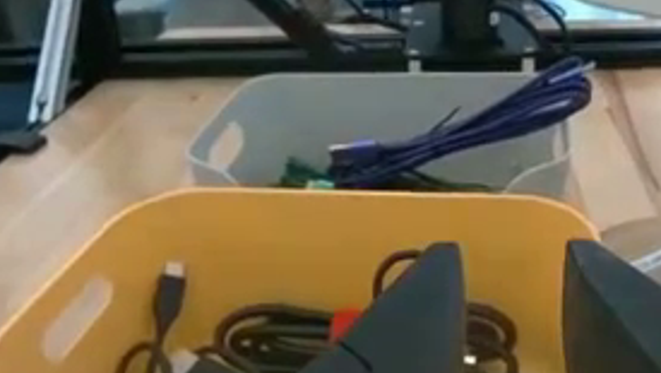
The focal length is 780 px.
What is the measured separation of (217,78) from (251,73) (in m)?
0.032

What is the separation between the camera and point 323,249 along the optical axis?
35.4 cm

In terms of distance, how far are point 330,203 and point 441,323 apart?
0.270m

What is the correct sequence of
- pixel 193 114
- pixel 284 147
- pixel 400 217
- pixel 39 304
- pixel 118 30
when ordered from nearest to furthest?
pixel 39 304 < pixel 400 217 < pixel 284 147 < pixel 193 114 < pixel 118 30

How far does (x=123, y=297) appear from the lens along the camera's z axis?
0.339 m

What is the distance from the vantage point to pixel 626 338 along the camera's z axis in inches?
3.04

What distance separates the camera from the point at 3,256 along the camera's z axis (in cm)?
49.4

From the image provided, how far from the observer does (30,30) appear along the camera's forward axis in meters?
2.271

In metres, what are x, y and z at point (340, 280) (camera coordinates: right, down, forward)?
(0.006, 0.042, 0.356)

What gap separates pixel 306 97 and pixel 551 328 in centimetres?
23.6

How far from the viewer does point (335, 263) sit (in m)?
0.355

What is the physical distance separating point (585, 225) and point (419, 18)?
0.551 m

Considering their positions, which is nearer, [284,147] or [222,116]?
[222,116]

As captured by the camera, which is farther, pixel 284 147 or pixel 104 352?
pixel 284 147

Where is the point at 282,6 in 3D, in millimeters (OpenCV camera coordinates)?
(-43, -172, 745)

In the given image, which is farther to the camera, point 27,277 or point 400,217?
point 27,277

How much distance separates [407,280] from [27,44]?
2.746ft

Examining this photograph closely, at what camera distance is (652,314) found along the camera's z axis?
7.8 cm

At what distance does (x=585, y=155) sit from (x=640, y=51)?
22.5 centimetres

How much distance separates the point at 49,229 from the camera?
20.48 inches

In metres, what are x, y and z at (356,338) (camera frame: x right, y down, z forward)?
(0.003, 0.014, 0.075)

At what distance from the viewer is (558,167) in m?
0.358

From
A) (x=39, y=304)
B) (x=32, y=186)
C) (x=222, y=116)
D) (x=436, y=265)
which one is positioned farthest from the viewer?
(x=32, y=186)
